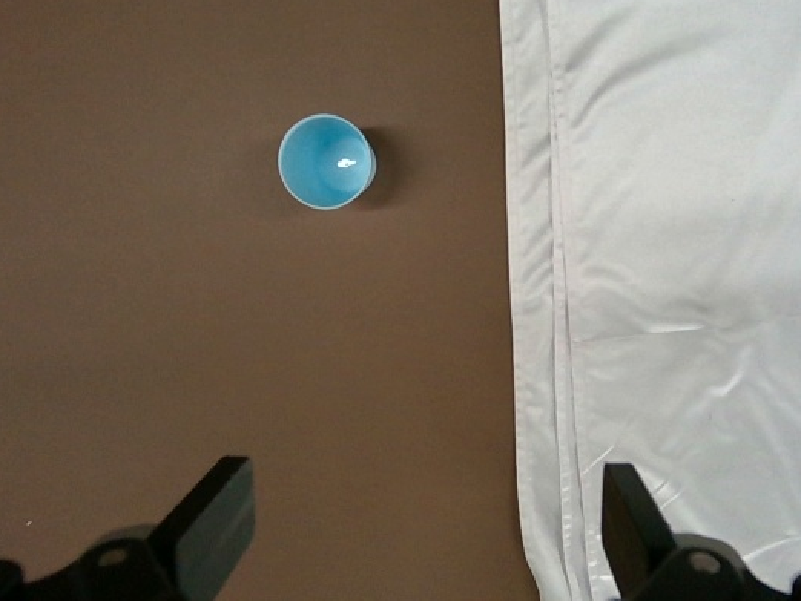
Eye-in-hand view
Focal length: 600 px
Operator: How far must the end effector travel sideways and vertically to aim directly at the blue cup @ (327, 163)? Round it. Say it as you would aloud.
Robot: Twelve centimetres left; twelve centimetres up.
Operator: Robot self-check: advance 20 centimetres in gripper direction; still short of the blue cup @ (327, 163)? True or false?
Robot: True.
